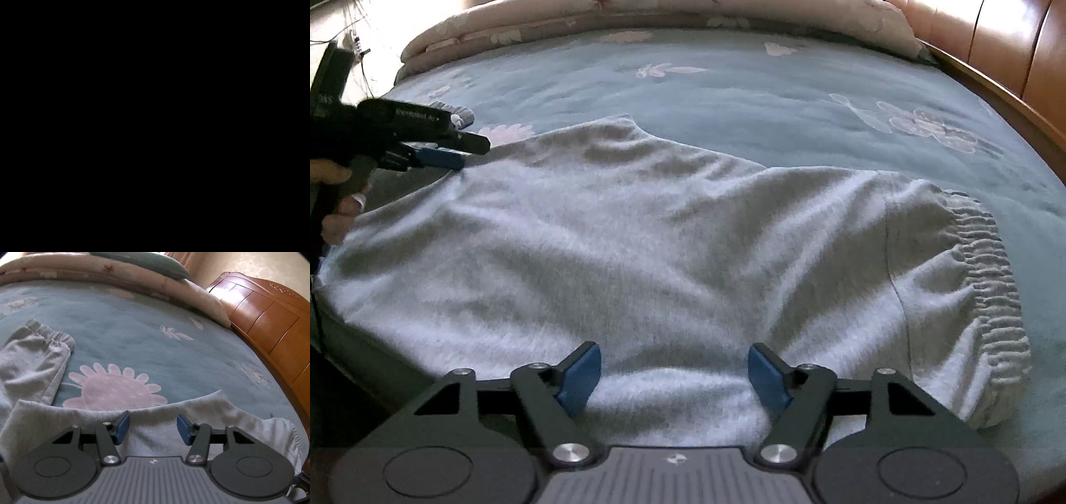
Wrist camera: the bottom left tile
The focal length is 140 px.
What is the depth value of the glossy wooden headboard @ (267, 316)? 697 mm.
I'd like to know how much farther the surface at (224, 407) is than the surface at (112, 414) from where the camera is. 97 mm.
Give me the range from the camera to the surface at (206, 281). 1538 mm.
Which one's nearer, the surface at (129, 436) or the surface at (266, 441)? The surface at (129, 436).
Looking at this photo, what's the depth of the surface at (276, 372)? 617 mm.
